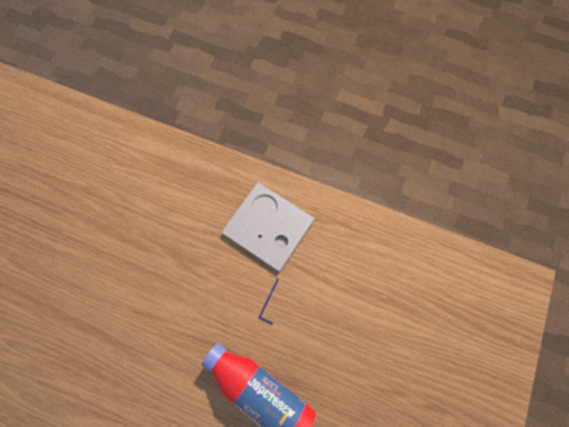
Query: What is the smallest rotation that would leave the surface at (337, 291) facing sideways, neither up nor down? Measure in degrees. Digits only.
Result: 90
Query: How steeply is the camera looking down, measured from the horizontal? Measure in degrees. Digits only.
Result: 74
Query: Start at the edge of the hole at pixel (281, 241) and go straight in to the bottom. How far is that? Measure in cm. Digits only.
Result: 0.9
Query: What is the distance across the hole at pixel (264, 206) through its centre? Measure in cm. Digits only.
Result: 3.5
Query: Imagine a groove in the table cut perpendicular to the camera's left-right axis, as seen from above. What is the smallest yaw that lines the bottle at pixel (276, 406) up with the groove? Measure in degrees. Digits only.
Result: 54
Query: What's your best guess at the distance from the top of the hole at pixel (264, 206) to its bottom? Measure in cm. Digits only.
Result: 0.4
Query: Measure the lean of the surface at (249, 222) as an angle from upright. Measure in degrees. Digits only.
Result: 89
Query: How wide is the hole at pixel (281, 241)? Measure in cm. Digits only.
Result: 1.8
